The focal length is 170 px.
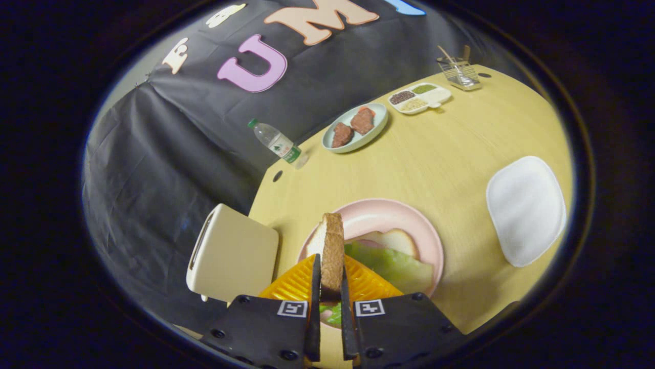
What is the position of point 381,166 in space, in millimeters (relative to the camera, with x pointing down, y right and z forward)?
(-52, 93, 300)

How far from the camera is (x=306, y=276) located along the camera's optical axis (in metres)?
0.103

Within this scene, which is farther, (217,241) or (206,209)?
(206,209)

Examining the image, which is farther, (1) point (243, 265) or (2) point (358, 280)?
(1) point (243, 265)

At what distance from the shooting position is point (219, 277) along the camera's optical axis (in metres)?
0.192

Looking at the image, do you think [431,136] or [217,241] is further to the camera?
[431,136]

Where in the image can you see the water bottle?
(276, 141)

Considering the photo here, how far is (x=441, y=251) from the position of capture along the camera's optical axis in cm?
13.0

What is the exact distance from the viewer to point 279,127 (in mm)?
673

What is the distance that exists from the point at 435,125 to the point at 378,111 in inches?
7.33

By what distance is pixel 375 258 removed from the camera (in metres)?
0.169

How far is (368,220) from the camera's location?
229 mm

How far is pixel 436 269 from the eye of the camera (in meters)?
0.124

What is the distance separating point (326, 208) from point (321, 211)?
0.51 inches

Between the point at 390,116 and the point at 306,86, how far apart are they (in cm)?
39.1

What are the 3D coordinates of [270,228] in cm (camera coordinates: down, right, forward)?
(9.2, -13.0, 33.4)

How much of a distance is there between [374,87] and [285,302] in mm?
726

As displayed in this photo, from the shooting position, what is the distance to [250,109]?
585mm
